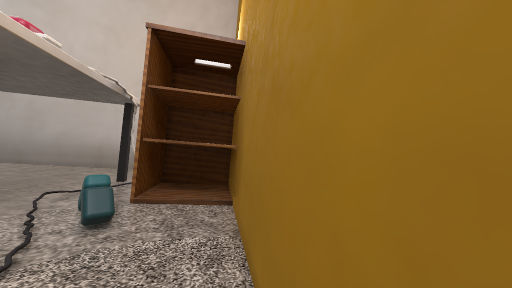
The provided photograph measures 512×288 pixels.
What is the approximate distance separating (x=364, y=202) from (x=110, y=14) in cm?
349.1

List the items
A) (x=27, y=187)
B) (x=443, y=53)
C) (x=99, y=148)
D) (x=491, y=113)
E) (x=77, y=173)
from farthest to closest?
(x=99, y=148) > (x=77, y=173) > (x=27, y=187) > (x=443, y=53) > (x=491, y=113)

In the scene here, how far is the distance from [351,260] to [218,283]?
454 millimetres

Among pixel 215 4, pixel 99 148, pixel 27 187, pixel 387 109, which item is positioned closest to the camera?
pixel 387 109

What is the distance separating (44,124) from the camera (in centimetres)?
229.8

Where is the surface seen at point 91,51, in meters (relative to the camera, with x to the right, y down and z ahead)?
(-2.077, -1.168, 2.417)

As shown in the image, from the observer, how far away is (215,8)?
8.978ft

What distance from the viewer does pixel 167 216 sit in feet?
3.04

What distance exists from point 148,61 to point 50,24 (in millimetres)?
2441

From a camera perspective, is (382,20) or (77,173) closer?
(382,20)

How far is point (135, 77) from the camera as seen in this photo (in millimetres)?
2507

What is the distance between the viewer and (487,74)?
0.09 m

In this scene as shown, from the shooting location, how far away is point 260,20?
731mm

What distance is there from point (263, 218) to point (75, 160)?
293.3 centimetres

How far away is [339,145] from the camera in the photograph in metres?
0.19

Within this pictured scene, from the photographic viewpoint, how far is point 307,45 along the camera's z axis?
0.29m

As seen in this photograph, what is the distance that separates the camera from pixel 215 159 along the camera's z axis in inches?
66.76

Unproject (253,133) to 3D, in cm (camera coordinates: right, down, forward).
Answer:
(-0.9, -3.7, 67.5)

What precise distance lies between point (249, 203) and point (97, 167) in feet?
8.64

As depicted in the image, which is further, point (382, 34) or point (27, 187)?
point (27, 187)

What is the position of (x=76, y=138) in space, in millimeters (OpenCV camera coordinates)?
(-2212, -68, 2358)

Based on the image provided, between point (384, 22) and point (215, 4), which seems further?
point (215, 4)

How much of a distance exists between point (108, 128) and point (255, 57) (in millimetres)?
2501
